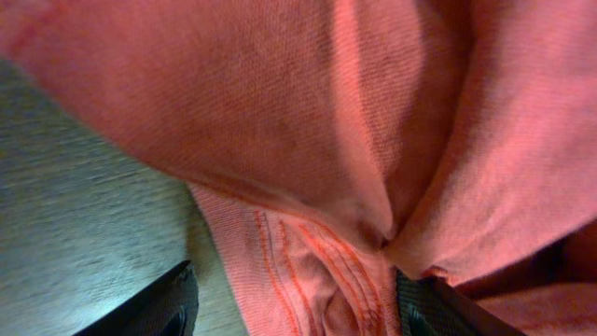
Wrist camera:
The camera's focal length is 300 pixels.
Determine the axial distance between the fingertips and the shirt near column 374, row 140. (Unit: centimetres) A rough figure will do.
Answer:
approximately 1 cm
Does reaching the shirt near column 374, row 140 mean moving the hand left or right?
Answer:
right
What's the image-vertical offset of the shirt near column 374, row 140 from the gripper's line in the wrist camera, in centimetres? A rough figure will do.
Answer:
up by 4 cm
